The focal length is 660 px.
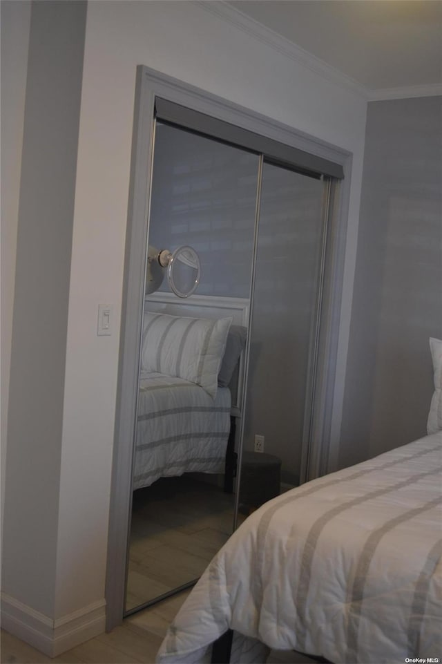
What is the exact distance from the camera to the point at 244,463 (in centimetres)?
324

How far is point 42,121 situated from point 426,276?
89.5 inches

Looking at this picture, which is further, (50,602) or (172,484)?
(172,484)

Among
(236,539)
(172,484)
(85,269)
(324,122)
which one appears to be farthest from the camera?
(324,122)

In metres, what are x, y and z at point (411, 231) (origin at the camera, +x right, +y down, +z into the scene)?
(1.08, -0.57, 3.74)

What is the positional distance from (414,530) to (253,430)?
1.58 metres

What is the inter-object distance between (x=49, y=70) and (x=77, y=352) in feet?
3.27

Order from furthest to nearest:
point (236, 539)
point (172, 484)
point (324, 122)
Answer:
1. point (324, 122)
2. point (172, 484)
3. point (236, 539)

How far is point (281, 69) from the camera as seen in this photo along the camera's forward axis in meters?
3.17

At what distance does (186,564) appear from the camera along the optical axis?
2891 mm

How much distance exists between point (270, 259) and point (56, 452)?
4.94 ft

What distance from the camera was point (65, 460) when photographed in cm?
229

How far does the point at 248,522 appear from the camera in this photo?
74.2 inches

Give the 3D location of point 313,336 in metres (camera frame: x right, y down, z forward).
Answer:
(0.53, 0.03, 3.75)

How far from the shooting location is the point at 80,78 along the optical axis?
7.31 feet

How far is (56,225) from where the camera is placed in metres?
2.30

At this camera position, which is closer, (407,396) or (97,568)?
(97,568)

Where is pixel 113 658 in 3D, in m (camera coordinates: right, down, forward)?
(-0.37, 1.14, 2.31)

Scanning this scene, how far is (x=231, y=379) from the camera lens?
3084mm

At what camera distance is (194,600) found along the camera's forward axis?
72.3 inches

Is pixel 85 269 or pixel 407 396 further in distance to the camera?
pixel 407 396

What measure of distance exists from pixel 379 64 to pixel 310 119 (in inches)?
17.1

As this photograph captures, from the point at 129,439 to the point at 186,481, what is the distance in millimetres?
496
